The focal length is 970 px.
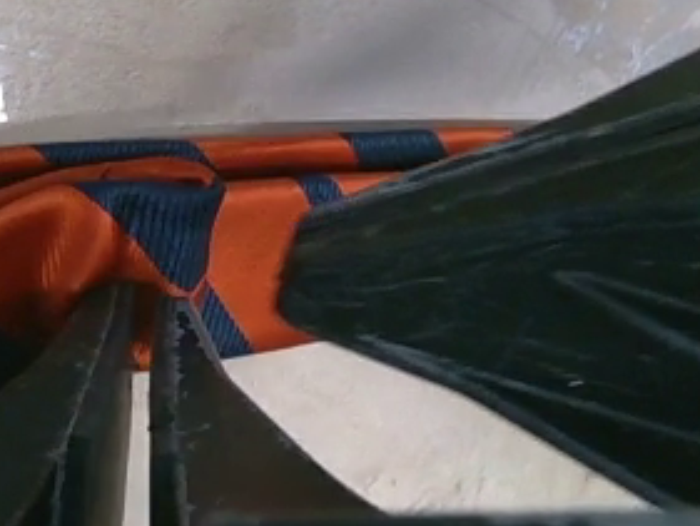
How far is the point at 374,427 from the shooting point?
24.1cm

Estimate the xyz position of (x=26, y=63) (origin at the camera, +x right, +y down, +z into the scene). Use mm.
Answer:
(-47, -29, 133)

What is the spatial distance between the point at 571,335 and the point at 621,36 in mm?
141

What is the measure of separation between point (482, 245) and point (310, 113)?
0.07m

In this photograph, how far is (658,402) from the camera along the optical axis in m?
0.14

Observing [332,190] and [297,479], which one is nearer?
[297,479]

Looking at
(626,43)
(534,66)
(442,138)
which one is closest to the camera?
(442,138)

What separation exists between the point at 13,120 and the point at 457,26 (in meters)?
0.10

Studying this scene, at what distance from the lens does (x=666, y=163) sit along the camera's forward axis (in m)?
0.11

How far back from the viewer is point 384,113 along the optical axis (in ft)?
0.64

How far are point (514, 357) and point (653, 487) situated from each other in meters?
0.03

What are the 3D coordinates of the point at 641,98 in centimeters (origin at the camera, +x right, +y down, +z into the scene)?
(3.5, -2.0, 12.3)

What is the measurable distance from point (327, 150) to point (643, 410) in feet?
0.23

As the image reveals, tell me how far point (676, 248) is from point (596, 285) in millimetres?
10

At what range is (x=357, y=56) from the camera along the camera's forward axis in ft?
0.60

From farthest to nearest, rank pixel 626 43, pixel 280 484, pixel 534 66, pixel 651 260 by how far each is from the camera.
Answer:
pixel 626 43
pixel 534 66
pixel 651 260
pixel 280 484

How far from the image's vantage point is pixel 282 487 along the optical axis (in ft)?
0.26

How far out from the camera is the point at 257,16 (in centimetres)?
16.1

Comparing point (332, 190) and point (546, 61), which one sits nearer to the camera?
point (332, 190)

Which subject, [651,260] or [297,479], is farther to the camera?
[651,260]

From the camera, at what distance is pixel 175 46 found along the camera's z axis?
0.15 metres

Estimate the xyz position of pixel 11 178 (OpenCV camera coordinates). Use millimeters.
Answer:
(-49, -12, 136)

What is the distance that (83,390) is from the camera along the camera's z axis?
0.330ft
